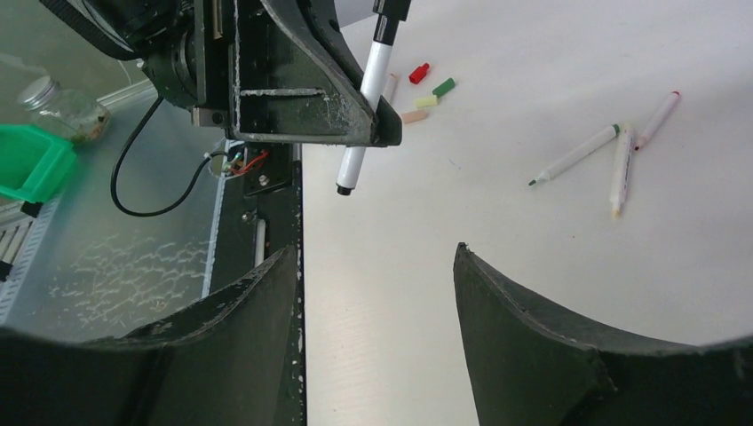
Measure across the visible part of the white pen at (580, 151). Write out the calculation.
Actual size ≈ 10.8 cm
Edge pixels: (531, 185), (618, 127)
Apparent size = √((618 − 531)² + (185 − 127)²) = 105 px
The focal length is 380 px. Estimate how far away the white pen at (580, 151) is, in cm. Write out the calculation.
Depth = focal length × actual size / apparent size = 380 × 10.8 / 105 = 39.1 cm
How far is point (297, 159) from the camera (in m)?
0.530
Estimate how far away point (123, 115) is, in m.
0.754
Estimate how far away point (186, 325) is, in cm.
7.6
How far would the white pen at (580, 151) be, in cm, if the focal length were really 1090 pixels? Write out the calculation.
Depth = focal length × actual size / apparent size = 1090 × 10.8 / 105 = 112.1 cm
